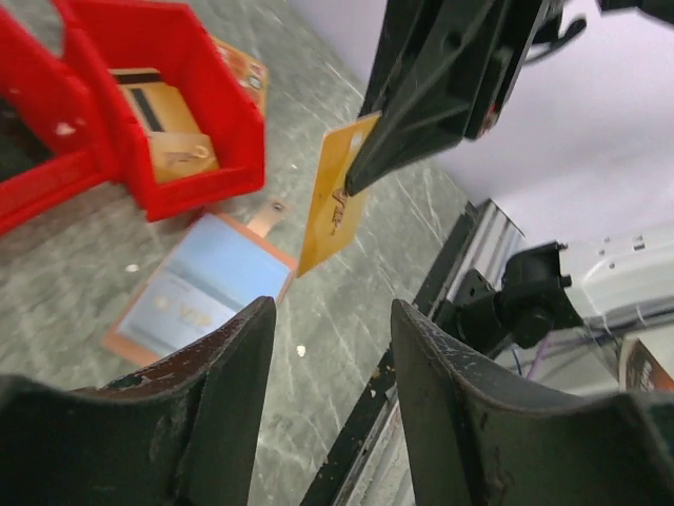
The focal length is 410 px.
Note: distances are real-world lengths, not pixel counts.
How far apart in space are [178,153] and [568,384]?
770 millimetres

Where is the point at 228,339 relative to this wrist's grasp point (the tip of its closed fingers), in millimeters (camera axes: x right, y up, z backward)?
(-27, -2, 50)

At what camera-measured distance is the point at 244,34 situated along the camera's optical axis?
1.774ft

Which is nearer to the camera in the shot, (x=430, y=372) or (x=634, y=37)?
(x=430, y=372)

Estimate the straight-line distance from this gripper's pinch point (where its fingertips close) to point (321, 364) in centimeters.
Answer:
24.9

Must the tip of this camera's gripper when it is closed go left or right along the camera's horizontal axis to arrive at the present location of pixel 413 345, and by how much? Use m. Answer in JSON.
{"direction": "right", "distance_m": 0.018}

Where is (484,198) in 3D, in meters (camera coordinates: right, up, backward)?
(0.260, 0.099, -0.717)

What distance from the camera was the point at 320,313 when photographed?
40.9 cm

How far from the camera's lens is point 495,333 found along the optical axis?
452 mm

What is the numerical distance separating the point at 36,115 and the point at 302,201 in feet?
0.816

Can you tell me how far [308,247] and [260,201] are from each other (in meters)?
0.233

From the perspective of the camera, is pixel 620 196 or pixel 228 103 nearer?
pixel 228 103

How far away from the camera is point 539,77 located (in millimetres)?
571

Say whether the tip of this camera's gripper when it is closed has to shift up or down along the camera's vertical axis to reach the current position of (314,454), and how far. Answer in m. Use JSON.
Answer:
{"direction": "down", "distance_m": 0.147}

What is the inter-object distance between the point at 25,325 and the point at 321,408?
0.233 metres

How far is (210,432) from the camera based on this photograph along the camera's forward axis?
0.243 feet

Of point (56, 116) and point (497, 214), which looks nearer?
point (56, 116)

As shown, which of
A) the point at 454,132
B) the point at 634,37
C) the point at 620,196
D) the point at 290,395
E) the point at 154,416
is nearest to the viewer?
the point at 154,416

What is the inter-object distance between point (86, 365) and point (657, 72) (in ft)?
2.254

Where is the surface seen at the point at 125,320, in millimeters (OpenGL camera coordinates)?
(-154, -48, -300)

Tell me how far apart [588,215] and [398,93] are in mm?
599

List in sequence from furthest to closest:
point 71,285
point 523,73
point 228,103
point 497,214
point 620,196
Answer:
1. point 497,214
2. point 620,196
3. point 523,73
4. point 228,103
5. point 71,285

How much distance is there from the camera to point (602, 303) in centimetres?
37.7

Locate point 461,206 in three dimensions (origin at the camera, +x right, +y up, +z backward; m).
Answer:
(0.200, 0.079, -0.656)

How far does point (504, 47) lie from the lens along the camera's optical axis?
0.658ft

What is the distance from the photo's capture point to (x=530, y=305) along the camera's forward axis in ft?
1.342

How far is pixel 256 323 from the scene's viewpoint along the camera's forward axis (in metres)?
0.114
